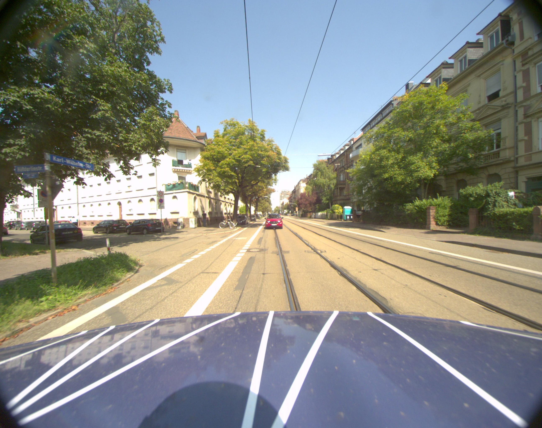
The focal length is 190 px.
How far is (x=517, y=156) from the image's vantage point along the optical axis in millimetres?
13254

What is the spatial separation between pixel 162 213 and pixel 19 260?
14479 mm

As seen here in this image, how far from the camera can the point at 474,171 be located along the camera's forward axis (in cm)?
1610

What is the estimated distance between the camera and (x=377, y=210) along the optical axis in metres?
20.5

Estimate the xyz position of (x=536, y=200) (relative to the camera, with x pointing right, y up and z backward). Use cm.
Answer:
(1362, 78, -982)

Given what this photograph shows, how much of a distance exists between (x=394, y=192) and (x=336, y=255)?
1492 cm

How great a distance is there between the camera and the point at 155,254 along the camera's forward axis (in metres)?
8.98

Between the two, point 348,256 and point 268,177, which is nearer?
point 348,256

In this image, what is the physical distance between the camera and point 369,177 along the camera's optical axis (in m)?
18.8

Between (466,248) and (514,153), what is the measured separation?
11.3m

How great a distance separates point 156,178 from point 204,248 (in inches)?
647

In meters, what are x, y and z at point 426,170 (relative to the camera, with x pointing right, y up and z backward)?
(10.66, 3.14, -13.13)

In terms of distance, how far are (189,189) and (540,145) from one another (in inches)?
1086

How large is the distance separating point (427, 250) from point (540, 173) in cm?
1155

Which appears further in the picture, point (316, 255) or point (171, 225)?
point (171, 225)

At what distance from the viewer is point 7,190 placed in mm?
7505

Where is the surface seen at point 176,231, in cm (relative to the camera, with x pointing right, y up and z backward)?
(-935, -151, -1859)

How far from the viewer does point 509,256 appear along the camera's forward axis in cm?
698

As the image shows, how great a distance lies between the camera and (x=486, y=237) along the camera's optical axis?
32.9 feet

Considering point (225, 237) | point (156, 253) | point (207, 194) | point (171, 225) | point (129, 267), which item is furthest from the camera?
point (207, 194)

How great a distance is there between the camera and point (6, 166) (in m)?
6.86

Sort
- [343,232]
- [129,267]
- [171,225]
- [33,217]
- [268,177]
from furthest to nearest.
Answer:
1. [33,217]
2. [268,177]
3. [171,225]
4. [343,232]
5. [129,267]

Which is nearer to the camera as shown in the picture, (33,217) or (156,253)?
(156,253)
